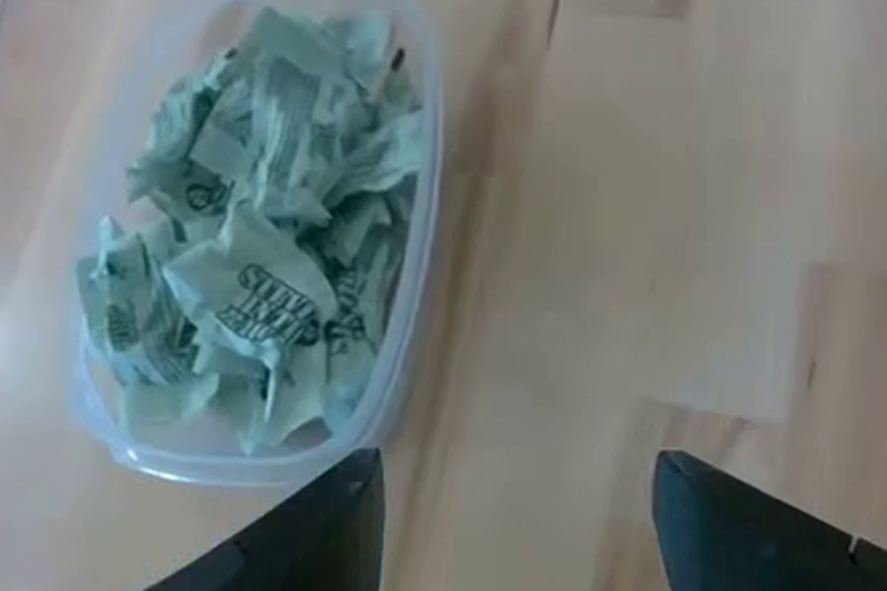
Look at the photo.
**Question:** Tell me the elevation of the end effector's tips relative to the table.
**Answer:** 9.1 cm.

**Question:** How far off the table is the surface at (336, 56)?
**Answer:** 4.1 cm.

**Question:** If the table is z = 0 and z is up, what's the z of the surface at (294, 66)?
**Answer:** 4.3 cm.

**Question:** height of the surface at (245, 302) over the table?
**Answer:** 5.0 cm.

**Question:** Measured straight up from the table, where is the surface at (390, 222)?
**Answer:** 3.4 cm.

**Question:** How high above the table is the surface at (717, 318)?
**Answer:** 0.0 cm.

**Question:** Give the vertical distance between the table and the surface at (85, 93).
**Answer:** 0.0 cm.

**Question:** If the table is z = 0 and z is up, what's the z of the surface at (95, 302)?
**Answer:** 5.1 cm.

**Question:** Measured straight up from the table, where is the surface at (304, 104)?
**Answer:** 4.2 cm.

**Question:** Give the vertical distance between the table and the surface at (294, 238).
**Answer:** 4.3 cm.

